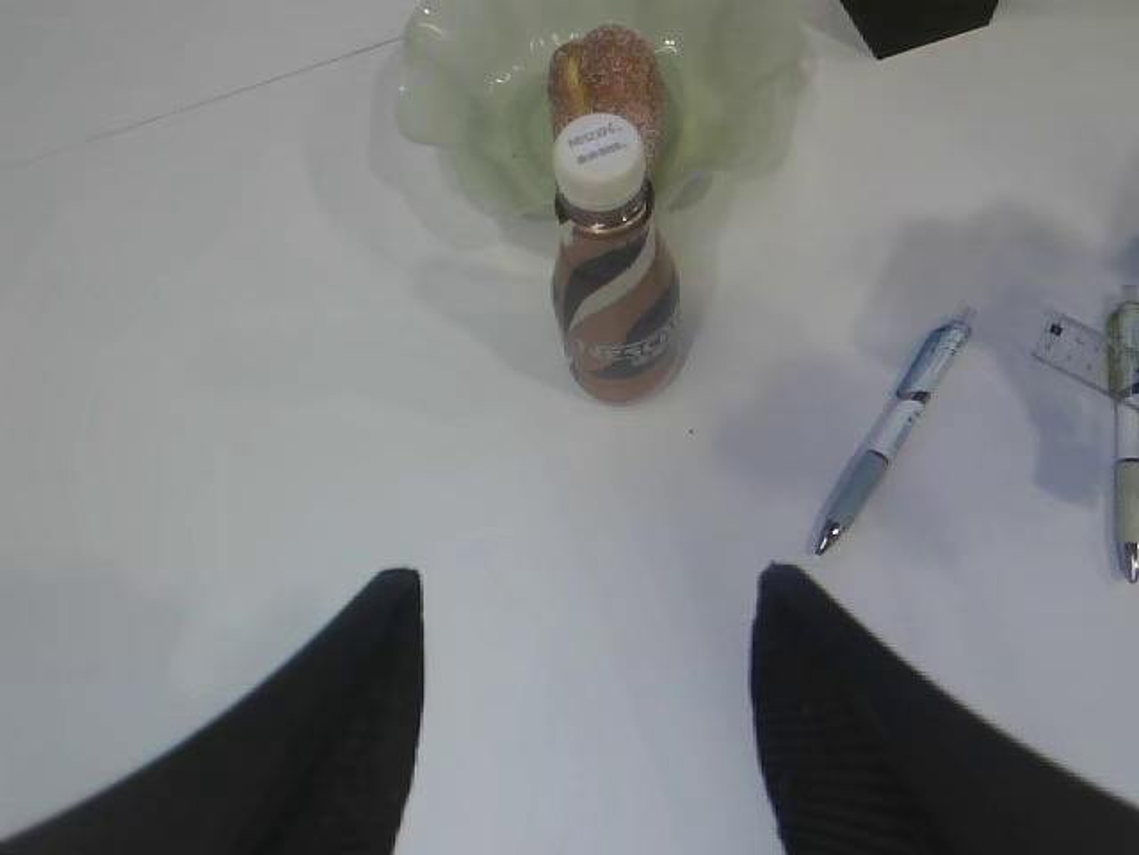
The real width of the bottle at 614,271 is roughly 47 mm.
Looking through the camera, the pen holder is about 498 mm away.
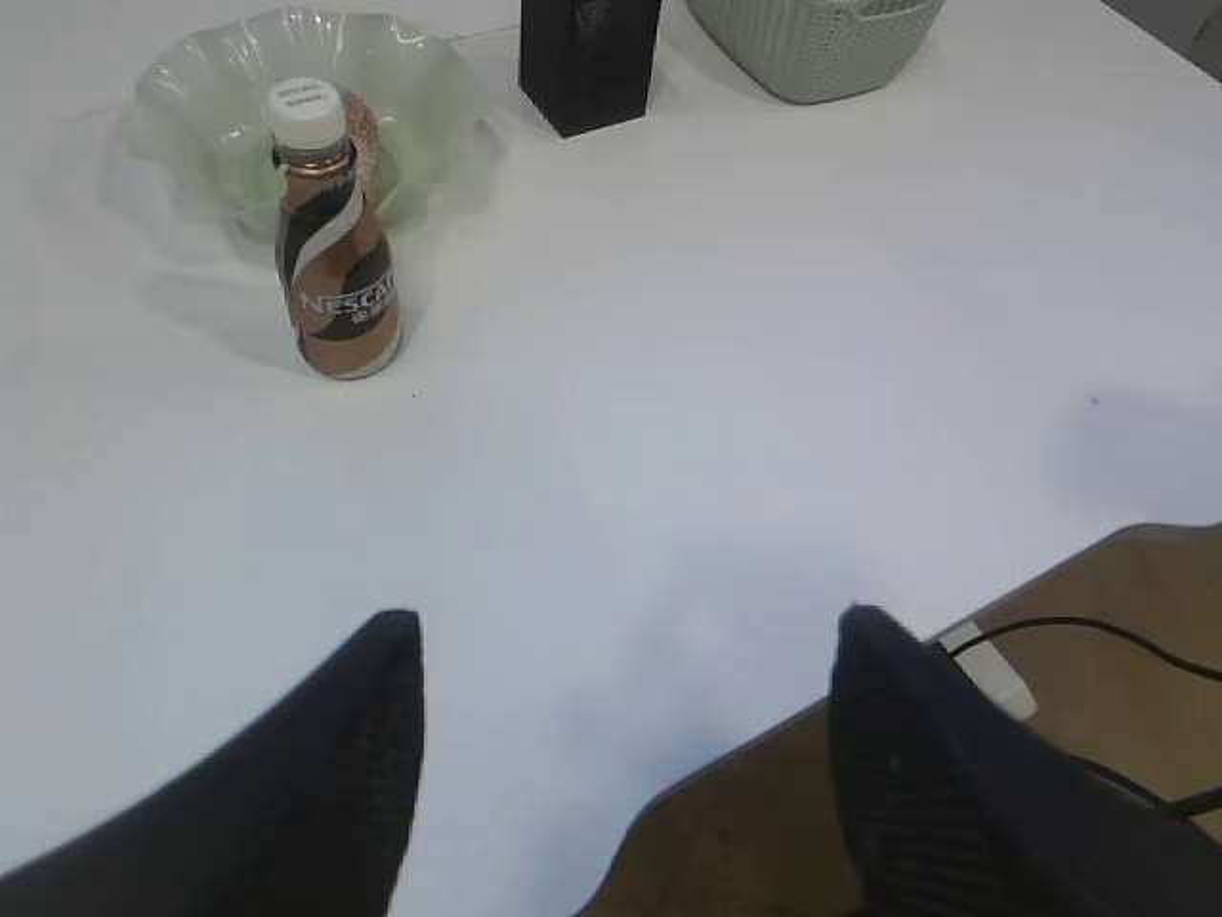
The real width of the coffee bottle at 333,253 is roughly 48 mm.
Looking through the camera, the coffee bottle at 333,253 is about 458 mm away.
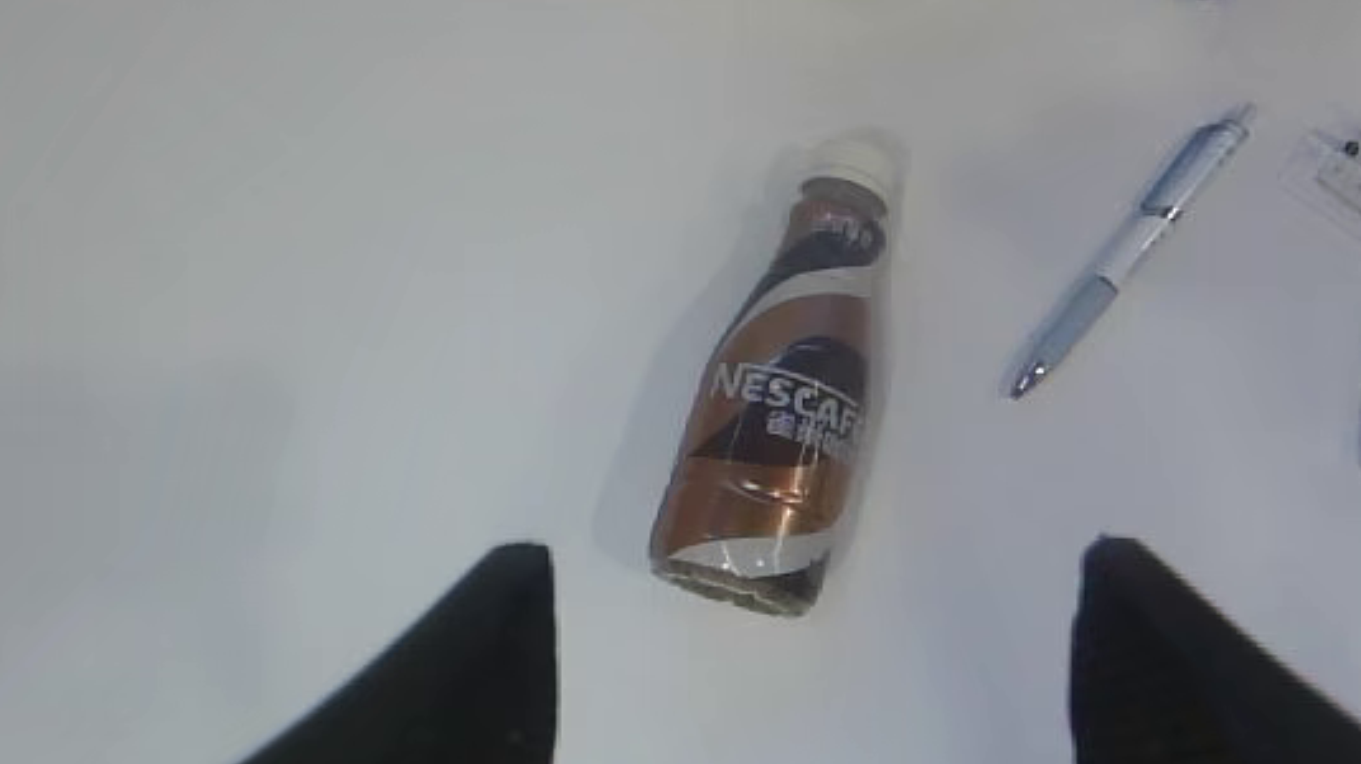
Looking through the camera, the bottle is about 383 mm away.
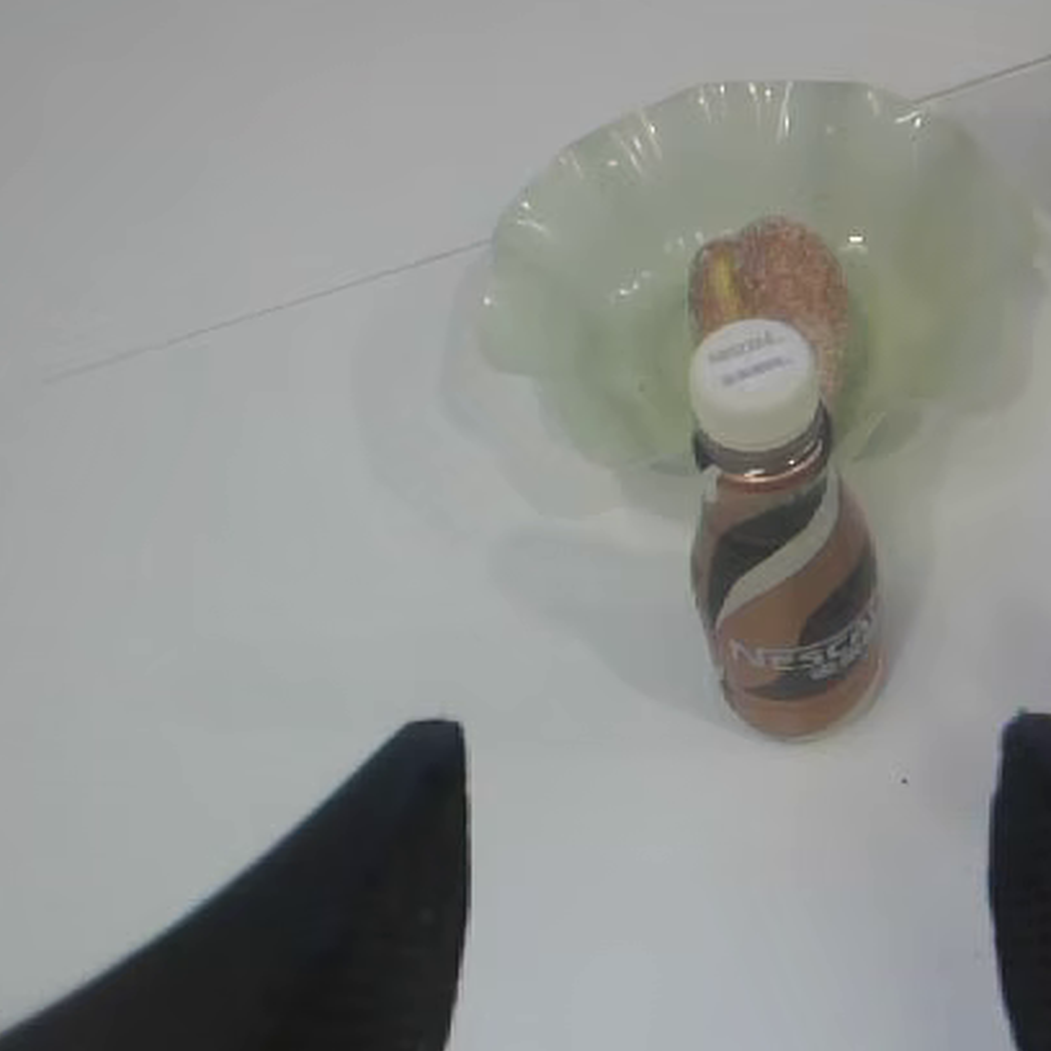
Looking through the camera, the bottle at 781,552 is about 345 mm away.
